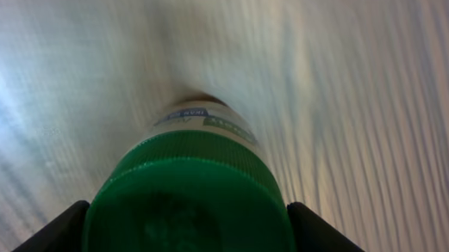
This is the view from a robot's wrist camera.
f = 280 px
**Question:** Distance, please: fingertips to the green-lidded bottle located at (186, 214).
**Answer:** Around 2.3cm.

